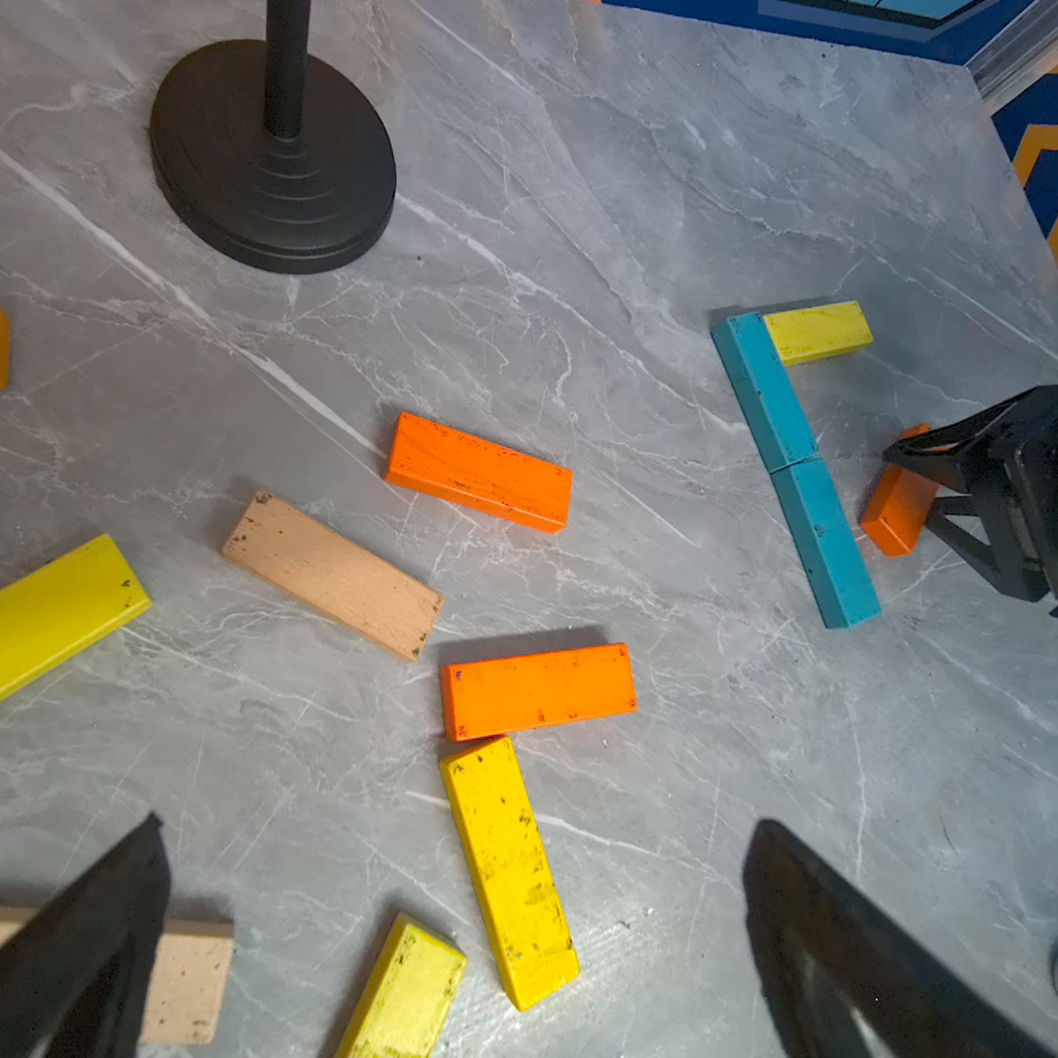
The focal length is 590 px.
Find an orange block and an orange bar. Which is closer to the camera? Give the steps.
Orange block: at (448, 465), depth ≈ 27.2 cm
Orange bar: at (895, 516), depth ≈ 36.4 cm
Comparison: 27.2 < 36.4
Closer: orange block
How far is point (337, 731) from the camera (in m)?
0.243
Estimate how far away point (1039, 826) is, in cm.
35.9
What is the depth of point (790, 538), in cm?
34.7
